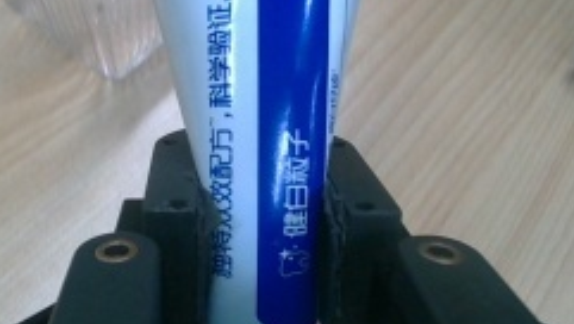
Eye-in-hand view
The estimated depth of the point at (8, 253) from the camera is 191 millimeters.
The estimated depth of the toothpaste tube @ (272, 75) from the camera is 83 millimeters.
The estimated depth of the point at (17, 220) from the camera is 197 millimeters.
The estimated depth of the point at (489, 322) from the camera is 65 millimeters.
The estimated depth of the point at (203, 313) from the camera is 86 millimeters.
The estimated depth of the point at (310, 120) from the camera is 86 millimeters.
